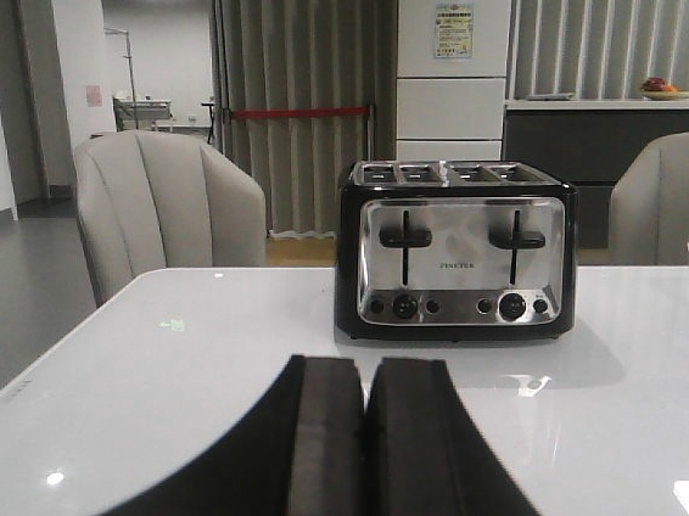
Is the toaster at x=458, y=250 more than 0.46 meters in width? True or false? False.
